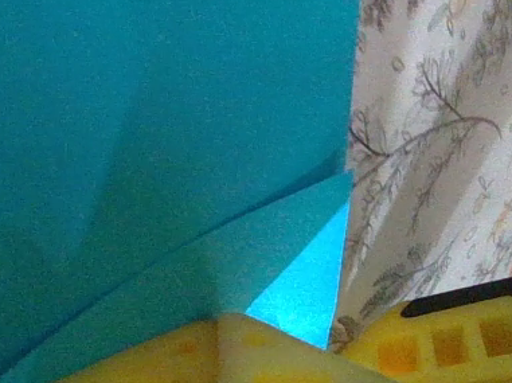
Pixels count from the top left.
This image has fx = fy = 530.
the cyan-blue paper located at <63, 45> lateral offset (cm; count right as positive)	-1.7
